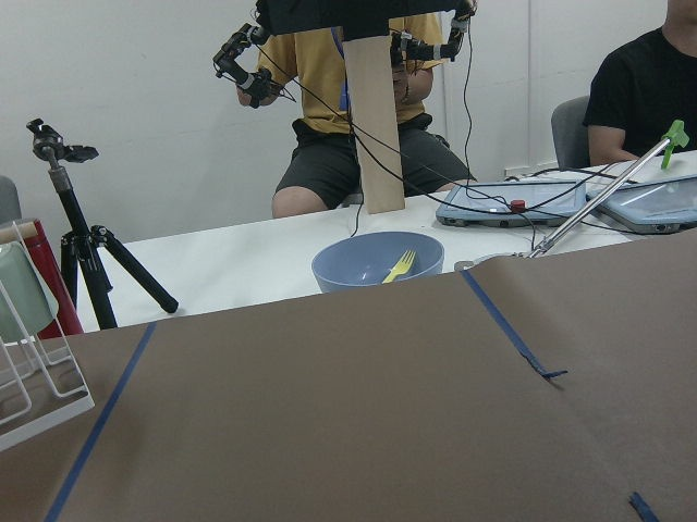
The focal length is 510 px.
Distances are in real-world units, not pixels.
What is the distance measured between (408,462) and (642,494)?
0.152m

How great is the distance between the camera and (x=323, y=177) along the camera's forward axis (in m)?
1.435

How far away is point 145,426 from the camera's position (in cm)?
45.4

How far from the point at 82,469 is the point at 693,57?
169.5 cm

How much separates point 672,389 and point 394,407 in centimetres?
22.3

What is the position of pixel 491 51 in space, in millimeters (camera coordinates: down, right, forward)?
(-1001, 672, 2384)

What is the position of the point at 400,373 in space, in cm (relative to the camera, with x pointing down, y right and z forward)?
(10.3, 4.8, 47.3)

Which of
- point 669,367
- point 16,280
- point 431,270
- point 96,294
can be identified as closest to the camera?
point 669,367

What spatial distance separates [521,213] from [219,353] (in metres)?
0.693

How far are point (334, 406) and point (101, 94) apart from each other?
227.2cm

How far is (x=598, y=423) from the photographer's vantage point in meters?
0.383

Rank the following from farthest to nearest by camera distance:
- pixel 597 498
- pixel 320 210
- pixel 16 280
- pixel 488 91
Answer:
pixel 488 91
pixel 320 210
pixel 16 280
pixel 597 498

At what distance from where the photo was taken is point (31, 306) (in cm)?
48.8

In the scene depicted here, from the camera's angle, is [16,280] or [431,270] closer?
[16,280]

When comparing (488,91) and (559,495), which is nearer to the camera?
(559,495)

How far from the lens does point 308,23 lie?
106.5cm

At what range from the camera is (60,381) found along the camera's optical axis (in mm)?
539

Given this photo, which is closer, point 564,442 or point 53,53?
point 564,442

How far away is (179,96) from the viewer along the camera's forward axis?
2.285 m

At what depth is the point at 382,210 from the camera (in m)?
1.232

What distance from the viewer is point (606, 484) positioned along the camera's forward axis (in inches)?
13.12

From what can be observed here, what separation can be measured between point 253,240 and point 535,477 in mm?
918

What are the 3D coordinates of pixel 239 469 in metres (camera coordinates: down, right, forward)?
(0.159, -0.085, 0.392)
